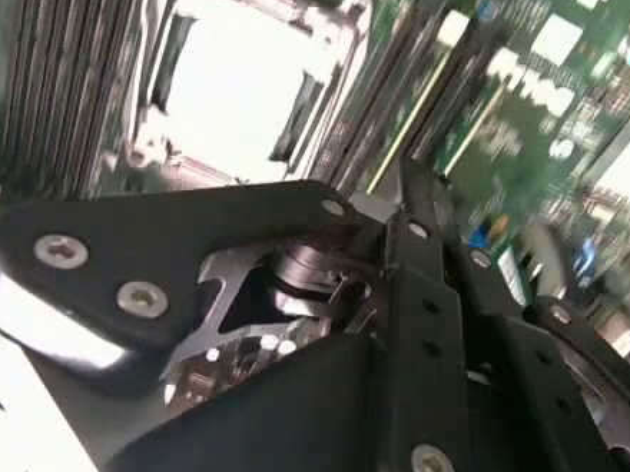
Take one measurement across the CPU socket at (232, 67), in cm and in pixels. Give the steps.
Actual size ≈ 7.6 cm
Edge pixels: (141, 23), (336, 117)
Size in the image = √((336 - 141)² + (117 - 23)²) = 216 px
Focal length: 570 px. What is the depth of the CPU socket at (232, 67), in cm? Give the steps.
Distance = focal length · actual size / size in the image = 570 · 7.6 / 216 = 20.1 cm
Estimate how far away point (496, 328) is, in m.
0.102
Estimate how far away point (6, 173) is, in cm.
23.7
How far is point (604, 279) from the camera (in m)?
0.252
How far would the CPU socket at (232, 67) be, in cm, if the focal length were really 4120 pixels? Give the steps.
Distance = focal length · actual size / size in the image = 4120 · 7.6 / 216 = 145.0 cm
